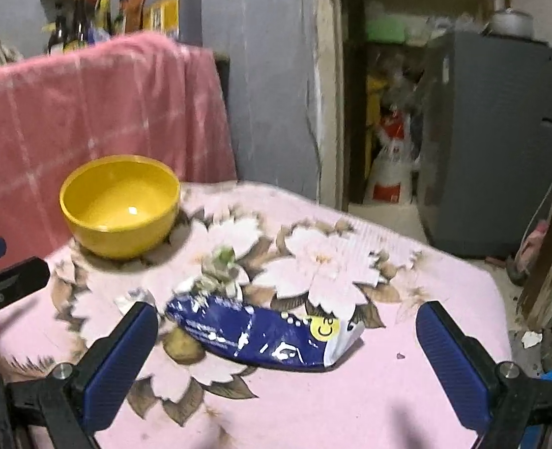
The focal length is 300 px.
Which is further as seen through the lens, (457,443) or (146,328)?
(457,443)

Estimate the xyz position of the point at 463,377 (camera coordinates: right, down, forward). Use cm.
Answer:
(5.4, 4.4, 6.7)

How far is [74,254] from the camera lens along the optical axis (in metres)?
0.285

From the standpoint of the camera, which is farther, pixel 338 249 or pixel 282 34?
pixel 282 34

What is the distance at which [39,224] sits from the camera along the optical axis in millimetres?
281

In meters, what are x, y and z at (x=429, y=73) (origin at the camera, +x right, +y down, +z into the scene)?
(0.668, -0.662, 1.078)

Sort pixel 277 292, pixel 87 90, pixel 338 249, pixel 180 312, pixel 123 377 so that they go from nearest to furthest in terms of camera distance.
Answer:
1. pixel 123 377
2. pixel 180 312
3. pixel 277 292
4. pixel 338 249
5. pixel 87 90

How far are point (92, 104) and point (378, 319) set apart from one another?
41.6 cm

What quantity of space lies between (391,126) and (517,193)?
2.452 ft

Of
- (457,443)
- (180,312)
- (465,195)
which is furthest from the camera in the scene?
(465,195)

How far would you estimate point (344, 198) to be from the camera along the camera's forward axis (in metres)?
0.801

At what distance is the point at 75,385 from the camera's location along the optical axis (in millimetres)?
57

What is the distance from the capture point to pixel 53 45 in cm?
53.5

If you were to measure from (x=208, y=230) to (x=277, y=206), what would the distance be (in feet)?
0.281

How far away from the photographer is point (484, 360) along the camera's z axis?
0.211 ft

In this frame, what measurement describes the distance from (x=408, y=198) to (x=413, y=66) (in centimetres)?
71.4

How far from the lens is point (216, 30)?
23.99 inches

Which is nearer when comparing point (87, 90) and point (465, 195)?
point (87, 90)

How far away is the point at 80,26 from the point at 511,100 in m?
1.298

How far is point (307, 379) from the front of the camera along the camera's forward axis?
0.616ft

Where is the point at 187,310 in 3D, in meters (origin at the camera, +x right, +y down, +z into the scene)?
(-0.068, 0.066, 0.217)

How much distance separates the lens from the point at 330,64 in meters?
0.584

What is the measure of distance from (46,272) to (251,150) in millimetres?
632
